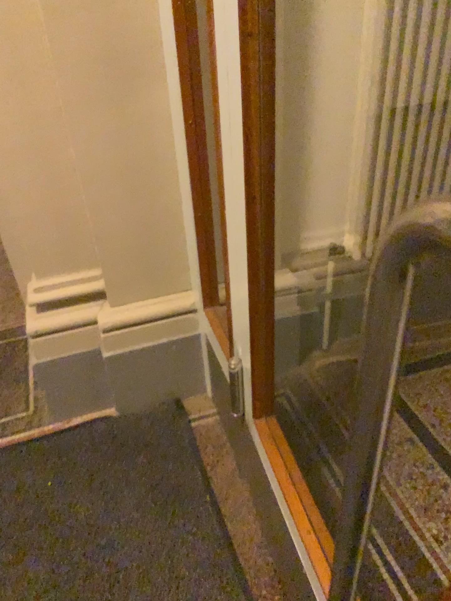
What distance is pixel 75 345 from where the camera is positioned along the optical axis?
1637 millimetres

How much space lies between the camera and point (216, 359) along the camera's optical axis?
142cm

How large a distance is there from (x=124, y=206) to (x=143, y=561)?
97 centimetres

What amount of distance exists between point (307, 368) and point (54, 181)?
3.69 feet

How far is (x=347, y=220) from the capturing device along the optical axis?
71.0 inches

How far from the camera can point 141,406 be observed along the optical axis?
1774mm

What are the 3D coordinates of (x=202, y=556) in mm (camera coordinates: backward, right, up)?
(-1362, -61, -709)

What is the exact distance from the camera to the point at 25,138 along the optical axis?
133 centimetres

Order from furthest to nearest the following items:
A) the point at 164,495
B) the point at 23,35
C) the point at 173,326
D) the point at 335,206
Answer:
the point at 335,206
the point at 173,326
the point at 164,495
the point at 23,35

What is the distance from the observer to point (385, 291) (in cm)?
125

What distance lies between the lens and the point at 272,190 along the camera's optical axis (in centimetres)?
89

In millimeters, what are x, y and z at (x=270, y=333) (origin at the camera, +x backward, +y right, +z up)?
(-1075, 97, -84)

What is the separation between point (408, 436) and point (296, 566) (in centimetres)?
58

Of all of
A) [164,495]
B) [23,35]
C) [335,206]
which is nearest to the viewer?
[23,35]

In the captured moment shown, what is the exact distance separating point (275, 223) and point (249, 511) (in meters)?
0.86

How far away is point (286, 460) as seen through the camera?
1.11 metres

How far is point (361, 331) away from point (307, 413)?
1.22 feet

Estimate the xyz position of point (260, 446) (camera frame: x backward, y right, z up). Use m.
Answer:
(-1.17, 0.08, -0.35)

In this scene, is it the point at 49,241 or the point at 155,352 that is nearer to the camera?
the point at 49,241

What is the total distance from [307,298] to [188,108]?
0.89m

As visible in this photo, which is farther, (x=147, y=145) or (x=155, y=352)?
(x=155, y=352)

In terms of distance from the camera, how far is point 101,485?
5.07ft

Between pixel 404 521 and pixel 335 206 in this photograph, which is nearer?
pixel 404 521
